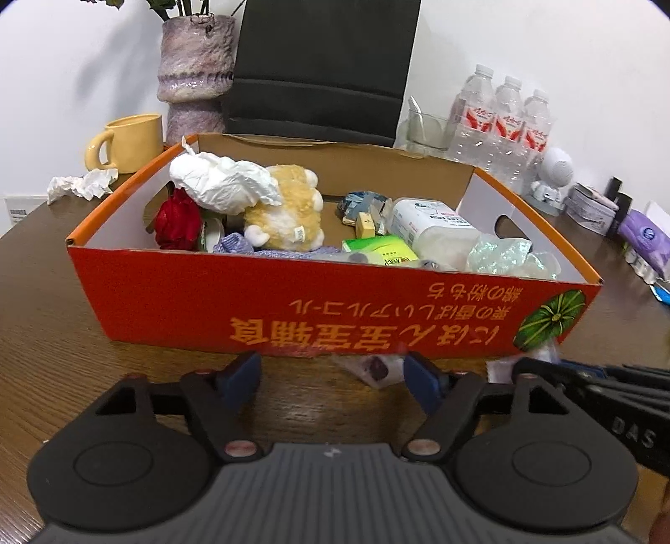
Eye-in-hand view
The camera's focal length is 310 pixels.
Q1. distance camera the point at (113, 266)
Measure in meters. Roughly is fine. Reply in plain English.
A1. The point at (113, 266) sits 0.12 m from the camera.

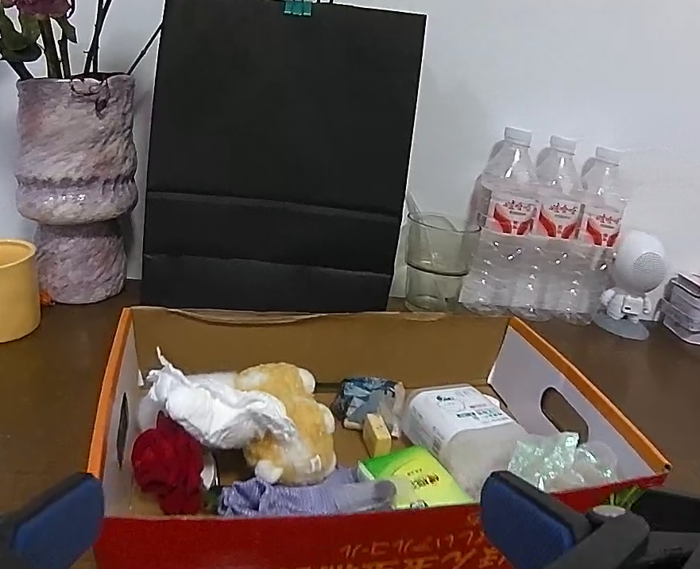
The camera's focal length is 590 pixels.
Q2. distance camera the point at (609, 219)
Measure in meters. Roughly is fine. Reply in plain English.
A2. The point at (609, 219) sits 0.70 m from the camera.

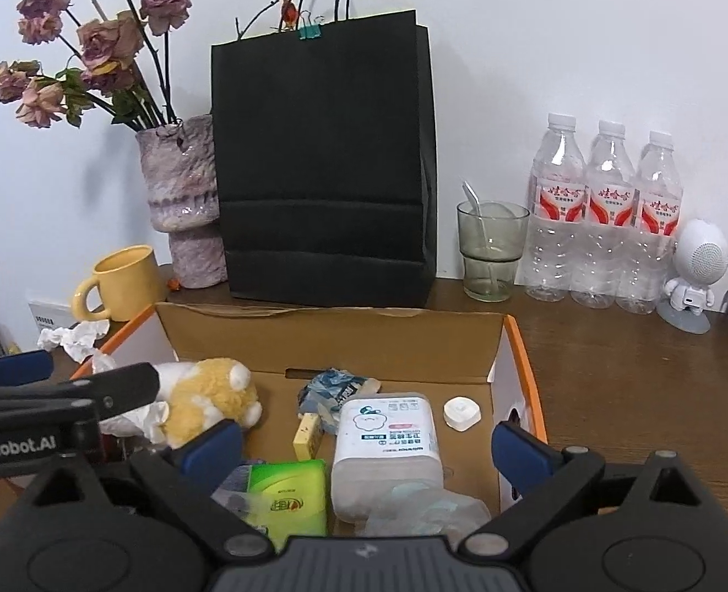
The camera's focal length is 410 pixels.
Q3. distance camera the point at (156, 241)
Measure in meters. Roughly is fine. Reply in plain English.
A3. The point at (156, 241) sits 0.71 m from the camera.

